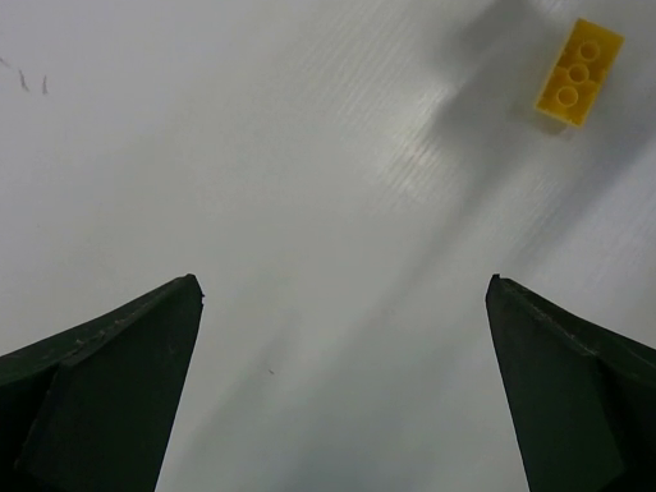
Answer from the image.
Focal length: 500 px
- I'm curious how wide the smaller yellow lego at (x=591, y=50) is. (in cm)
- ~3.1 cm
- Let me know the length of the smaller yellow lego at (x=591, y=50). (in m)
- ~0.062 m
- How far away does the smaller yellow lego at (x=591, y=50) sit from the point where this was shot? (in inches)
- ~12.2 in
